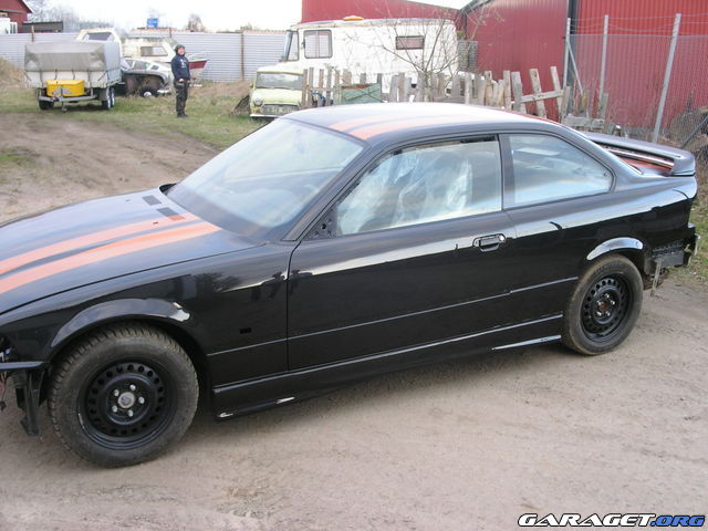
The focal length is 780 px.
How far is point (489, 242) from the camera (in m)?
3.828
